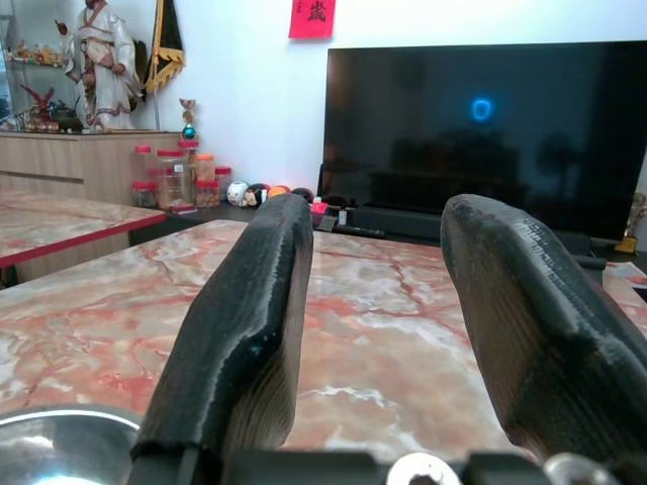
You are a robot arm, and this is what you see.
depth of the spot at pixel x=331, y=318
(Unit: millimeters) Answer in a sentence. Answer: From where the picture was taken, the spot at pixel x=331, y=318 is about 498 millimeters away.
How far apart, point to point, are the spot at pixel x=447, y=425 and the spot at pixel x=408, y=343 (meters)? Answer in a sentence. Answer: The straight-line distance between the spot at pixel x=447, y=425 and the spot at pixel x=408, y=343 is 0.129 meters.
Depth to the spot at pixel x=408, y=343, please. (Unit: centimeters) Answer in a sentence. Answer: Measured from the camera, the spot at pixel x=408, y=343 is 44.7 centimeters away.
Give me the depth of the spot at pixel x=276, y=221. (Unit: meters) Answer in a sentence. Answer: The distance between the lens and the spot at pixel x=276, y=221 is 0.075 meters.
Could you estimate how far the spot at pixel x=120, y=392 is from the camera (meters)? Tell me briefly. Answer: The spot at pixel x=120, y=392 sits 0.355 meters from the camera.
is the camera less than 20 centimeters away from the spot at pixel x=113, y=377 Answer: No.
